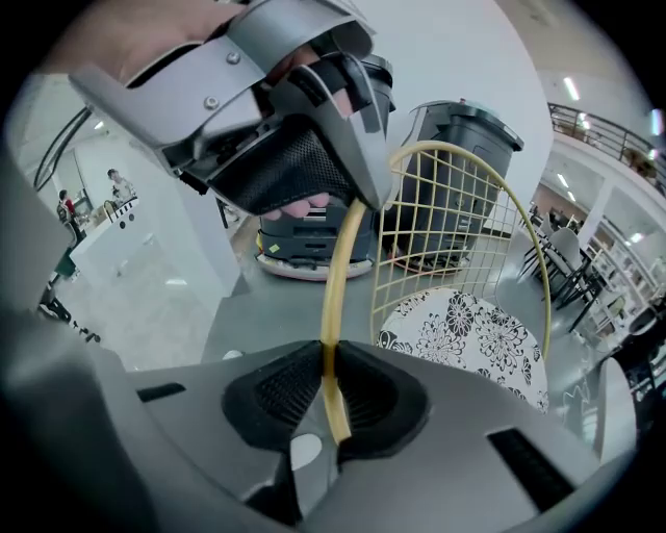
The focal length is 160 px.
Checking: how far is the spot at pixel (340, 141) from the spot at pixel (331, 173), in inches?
Approximately 1.0 in.
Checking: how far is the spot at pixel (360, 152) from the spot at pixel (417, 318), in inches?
Approximately 10.4 in.
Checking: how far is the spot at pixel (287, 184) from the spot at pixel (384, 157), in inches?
Approximately 2.6 in.
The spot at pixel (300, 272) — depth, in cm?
Its depth is about 82.0 cm.
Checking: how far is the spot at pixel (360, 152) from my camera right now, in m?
It's about 0.077 m away.
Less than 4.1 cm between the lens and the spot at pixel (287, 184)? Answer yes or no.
No
